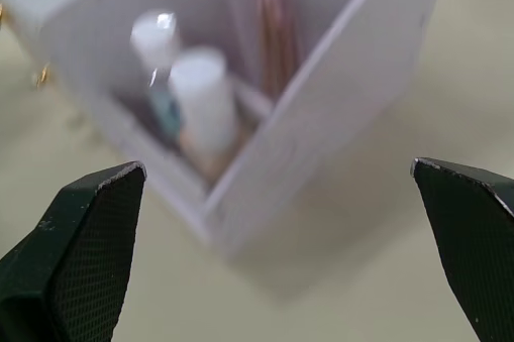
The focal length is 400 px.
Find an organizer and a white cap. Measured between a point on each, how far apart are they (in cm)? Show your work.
Organizer: pixel (68, 14), depth: about 20.3 cm
White cap: pixel (156, 39), depth: about 18.9 cm
Offset across the image: about 5.1 cm
Depth offset = 20.3 - 18.9 = 1.4 cm
Total distance = sqrt(offset across the image^2 + depth offset^2) = sqrt(5.1^2 + 1.4^2) = 5.3 cm
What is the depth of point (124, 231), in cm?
8.5
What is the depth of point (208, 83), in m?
0.161
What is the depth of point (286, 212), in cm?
25.3
